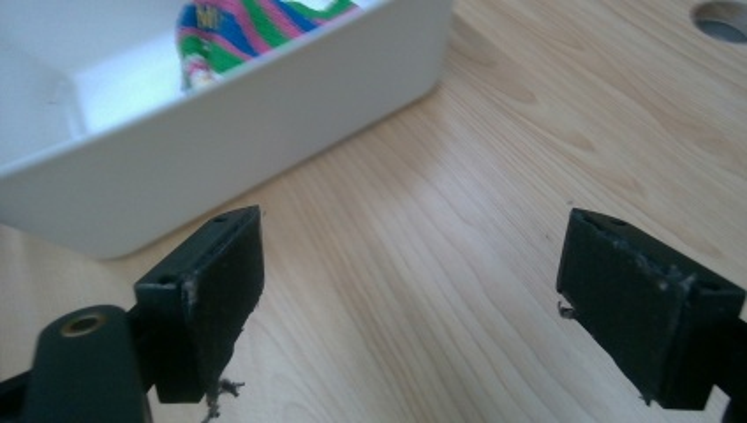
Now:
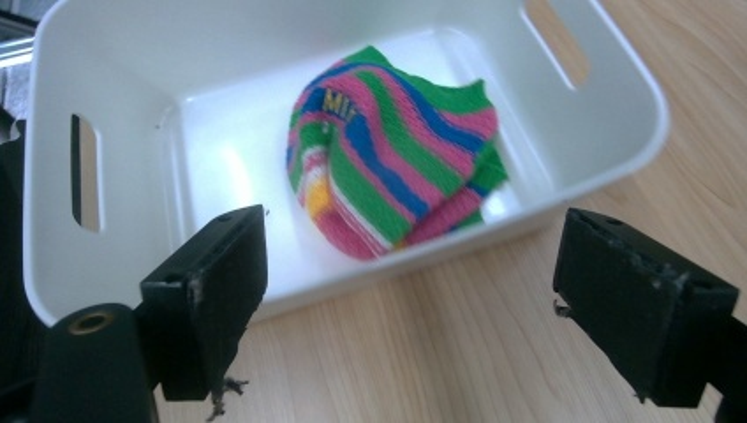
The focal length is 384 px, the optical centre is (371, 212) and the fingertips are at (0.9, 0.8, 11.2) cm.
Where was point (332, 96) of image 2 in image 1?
[202, 10]
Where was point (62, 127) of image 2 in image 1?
out of view
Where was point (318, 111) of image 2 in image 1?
[193, 28]
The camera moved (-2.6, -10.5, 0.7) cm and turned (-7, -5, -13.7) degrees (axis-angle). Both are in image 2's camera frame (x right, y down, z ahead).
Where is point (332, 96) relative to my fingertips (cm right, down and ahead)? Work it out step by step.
Match in image 1: (202, 10)
Lens distortion: small
Corrected for the turn = (202, 10) rotated by (7, 5, 13.7) degrees = (289, -80)
Parallax in y = -80 - 96 = -176 px
Pixels from centre = -80 - 212 = -292 px
Depth = (focal length · move down - pixels from centre · move ahead) / parallax = (384 · (-10.5) - (-292) · 0.7) / (-176) = (-4032 - (-204.4)) / (-176) = -3827.6 / (-176) = 21.7 cm
Right of the camera = (x - centre x) · depth / focal length = (332 - 371) · 21.7 / 384 = -2.2 cm
Down from the camera = (y - centre y) · depth / focal length = (96 - 212) · 21.7 / 384 = -6.6 cm
From the fingertips = (right, down, depth) - fingertips = (-2.2, -6.6, 21.7) - (0.9, 0.8, 11.2) = (-3.1, -7.4, 10.5) cm
Is that point where the fingertips would close? no
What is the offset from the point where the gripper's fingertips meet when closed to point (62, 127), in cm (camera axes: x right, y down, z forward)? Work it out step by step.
Match in image 1: out of view, so can't triangulate
Depth by eye ≈ 19.2 cm
Right of the camera ≈ -15.7 cm
Down from the camera ≈ -4.3 cm
From the fingertips = (right, down, depth) - fingertips = (-15.7, -4.3, 19.2) - (0.9, 0.8, 11.2) = (-16.6, -5.1, 8.0) cm
Is that point where the fingertips would close? no
